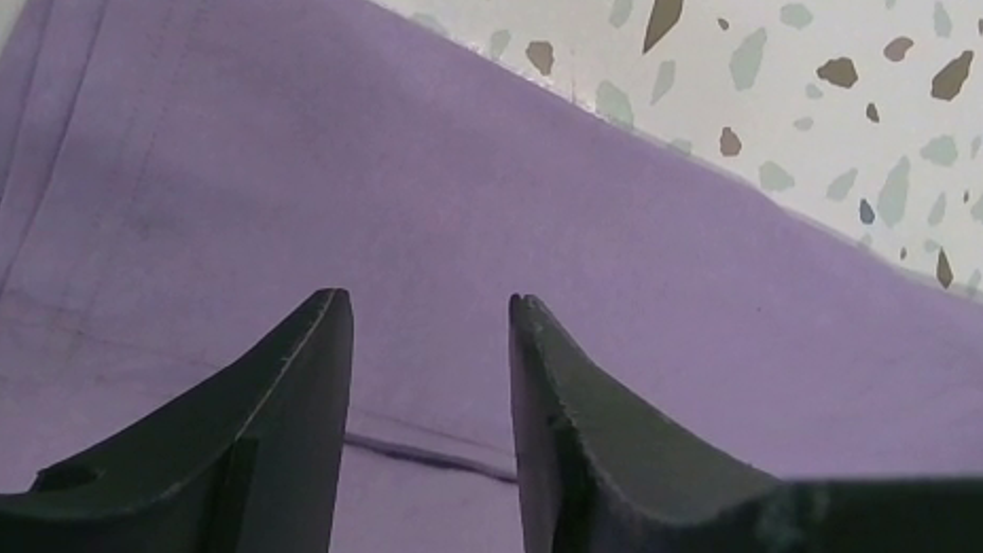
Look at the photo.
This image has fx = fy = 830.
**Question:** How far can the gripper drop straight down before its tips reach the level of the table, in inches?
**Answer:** 3.6 inches

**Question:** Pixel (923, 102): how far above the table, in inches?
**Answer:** 0.0 inches

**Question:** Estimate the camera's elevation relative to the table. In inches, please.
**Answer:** 8.9 inches

